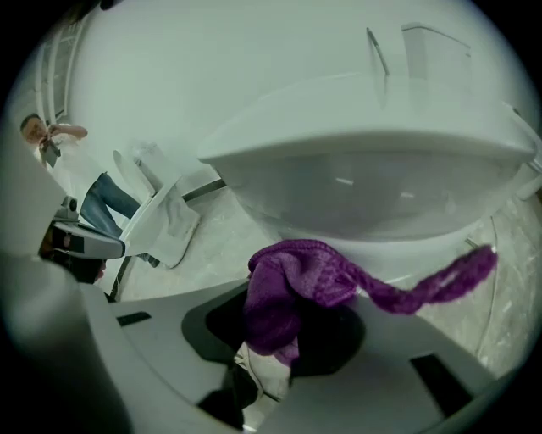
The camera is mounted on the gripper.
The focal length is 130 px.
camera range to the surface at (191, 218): 99.5 cm
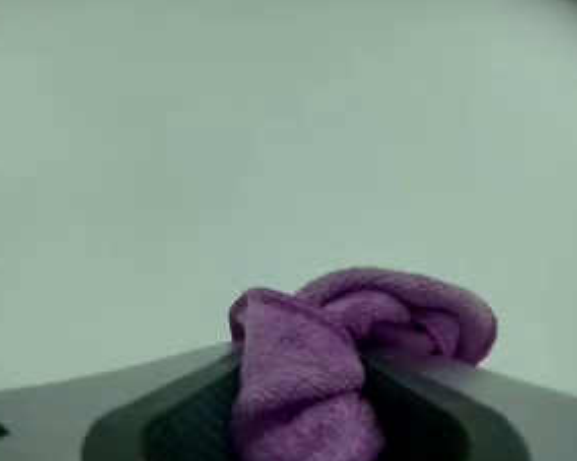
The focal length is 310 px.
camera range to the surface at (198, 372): 8.1 cm
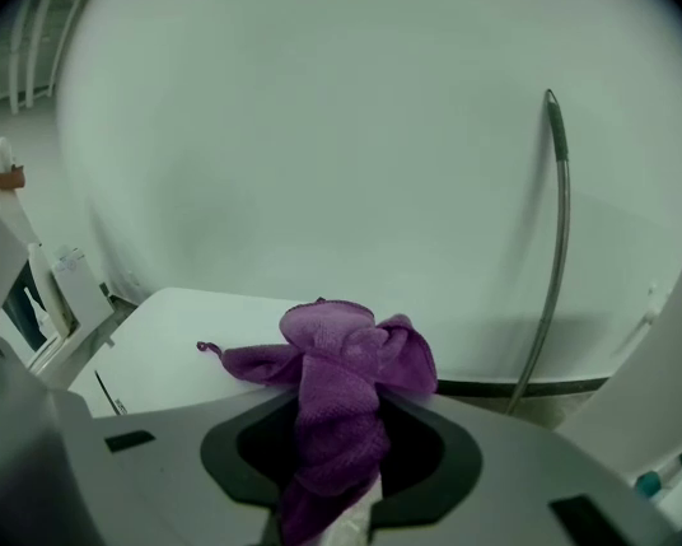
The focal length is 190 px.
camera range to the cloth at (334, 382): 8.3 cm
